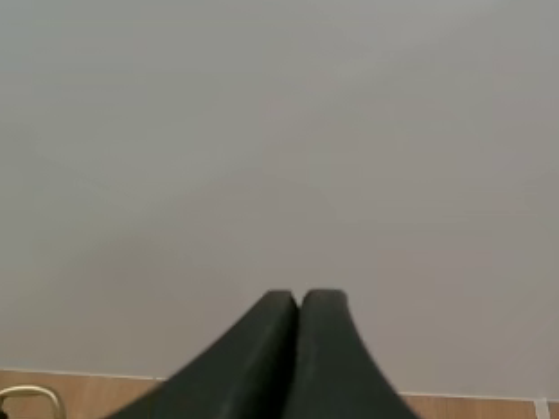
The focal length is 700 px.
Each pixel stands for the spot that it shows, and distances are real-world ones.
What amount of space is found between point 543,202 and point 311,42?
213mm

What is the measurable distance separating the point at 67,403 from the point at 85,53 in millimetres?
322

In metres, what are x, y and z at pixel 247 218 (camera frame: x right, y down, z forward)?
(-0.024, 0.006, 0.556)

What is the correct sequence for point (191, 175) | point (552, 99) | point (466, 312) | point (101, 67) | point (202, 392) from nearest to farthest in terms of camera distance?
point (202, 392)
point (552, 99)
point (101, 67)
point (191, 175)
point (466, 312)

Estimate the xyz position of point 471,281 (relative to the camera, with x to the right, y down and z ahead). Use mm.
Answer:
(156, 59, 561)

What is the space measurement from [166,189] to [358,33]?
196 millimetres

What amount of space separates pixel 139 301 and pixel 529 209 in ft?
1.091

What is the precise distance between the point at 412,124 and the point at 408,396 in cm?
27.6

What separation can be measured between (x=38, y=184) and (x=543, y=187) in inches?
15.16

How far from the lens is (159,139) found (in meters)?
0.526

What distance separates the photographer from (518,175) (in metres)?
0.499

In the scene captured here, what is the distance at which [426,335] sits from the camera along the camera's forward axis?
1.971 ft

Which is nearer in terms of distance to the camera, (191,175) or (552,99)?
(552,99)

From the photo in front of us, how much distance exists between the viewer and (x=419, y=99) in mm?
476

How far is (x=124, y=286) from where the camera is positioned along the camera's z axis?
0.615m

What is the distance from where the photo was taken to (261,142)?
0.515m

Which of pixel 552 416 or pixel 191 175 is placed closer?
pixel 191 175

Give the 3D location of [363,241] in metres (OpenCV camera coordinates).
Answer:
(0.067, 0.025, 0.553)

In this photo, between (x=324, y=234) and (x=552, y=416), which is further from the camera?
(x=552, y=416)

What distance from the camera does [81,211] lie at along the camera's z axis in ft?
1.888

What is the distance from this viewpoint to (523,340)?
0.590 metres

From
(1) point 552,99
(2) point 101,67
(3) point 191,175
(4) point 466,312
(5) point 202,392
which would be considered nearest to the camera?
(5) point 202,392

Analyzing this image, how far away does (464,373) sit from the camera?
0.622m
